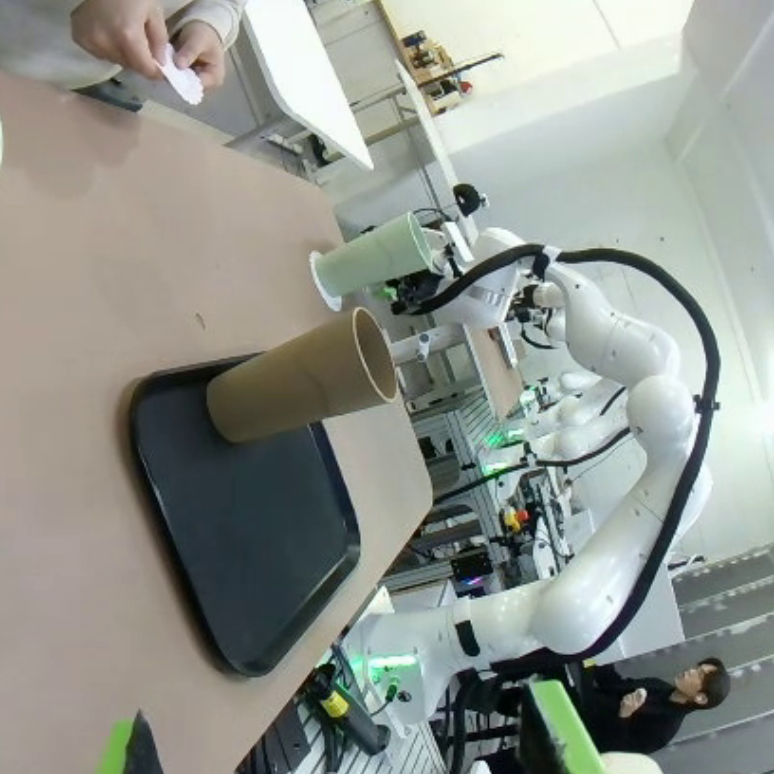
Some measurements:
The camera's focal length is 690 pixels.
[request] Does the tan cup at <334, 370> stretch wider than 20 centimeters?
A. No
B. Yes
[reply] A
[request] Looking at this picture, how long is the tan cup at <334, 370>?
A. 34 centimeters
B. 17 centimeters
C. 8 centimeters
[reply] B
